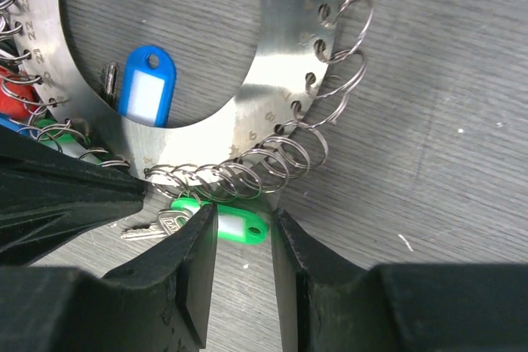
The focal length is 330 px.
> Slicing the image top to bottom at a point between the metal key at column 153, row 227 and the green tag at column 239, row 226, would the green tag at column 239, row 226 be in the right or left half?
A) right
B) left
A) right
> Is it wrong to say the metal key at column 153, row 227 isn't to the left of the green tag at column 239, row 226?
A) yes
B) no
A) yes
